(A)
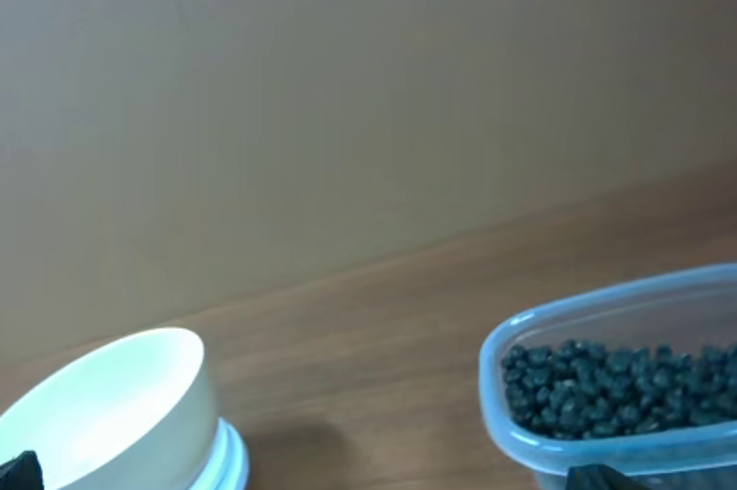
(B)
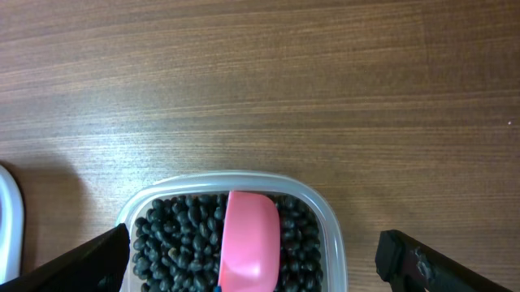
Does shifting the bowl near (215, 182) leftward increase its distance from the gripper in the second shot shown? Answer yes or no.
yes
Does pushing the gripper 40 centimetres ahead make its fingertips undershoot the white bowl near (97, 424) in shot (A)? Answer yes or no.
no
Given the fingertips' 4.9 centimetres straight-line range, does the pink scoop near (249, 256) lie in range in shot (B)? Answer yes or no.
no
